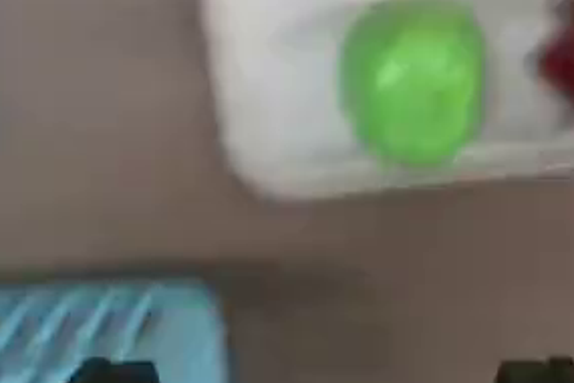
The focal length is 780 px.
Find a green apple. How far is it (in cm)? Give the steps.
Location: (413, 51)
Opposite edges: (341, 82), (482, 82)
Size in pixels = 482 − 341 = 141 px
Physical size ≈ 6.0 cm
Depth = focal length × physical size / size in pixels = 780 × 6.0 / 141 = 33.2 cm
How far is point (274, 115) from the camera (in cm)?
38.3
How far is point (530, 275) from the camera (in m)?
0.41
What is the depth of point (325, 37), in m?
0.38
